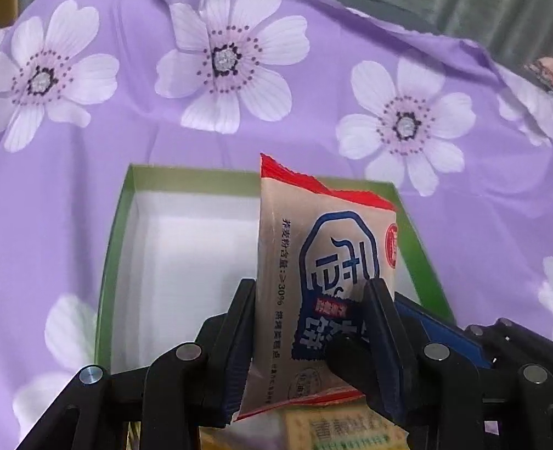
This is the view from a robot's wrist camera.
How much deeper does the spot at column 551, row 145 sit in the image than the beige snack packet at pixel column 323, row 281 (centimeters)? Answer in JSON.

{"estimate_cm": 35.7}

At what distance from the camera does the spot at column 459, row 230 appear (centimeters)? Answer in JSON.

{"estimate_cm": 41.7}

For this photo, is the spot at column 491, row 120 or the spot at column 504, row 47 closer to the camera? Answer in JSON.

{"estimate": "spot at column 491, row 120"}

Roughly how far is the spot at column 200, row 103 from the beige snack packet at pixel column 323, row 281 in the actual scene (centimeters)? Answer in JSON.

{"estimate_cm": 42.0}

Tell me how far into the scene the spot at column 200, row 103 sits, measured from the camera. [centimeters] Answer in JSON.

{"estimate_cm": 46.2}

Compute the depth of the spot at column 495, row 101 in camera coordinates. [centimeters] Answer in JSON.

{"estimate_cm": 47.2}

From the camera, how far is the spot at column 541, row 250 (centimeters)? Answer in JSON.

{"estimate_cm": 43.6}

